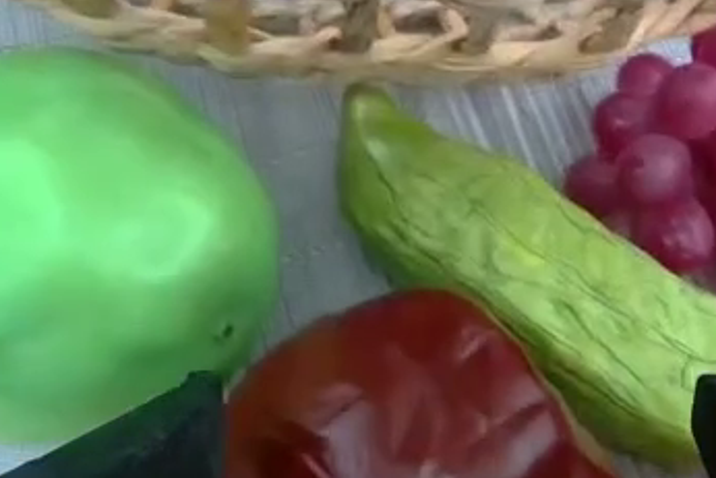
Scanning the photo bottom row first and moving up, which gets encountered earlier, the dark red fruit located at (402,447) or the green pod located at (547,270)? the dark red fruit
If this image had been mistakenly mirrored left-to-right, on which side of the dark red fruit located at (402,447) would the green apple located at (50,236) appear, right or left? right
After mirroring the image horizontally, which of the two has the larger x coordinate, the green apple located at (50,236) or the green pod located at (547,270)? the green apple
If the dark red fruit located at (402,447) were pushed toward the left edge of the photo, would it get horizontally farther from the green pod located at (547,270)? yes
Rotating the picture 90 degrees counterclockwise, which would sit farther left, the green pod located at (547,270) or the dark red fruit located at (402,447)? the green pod
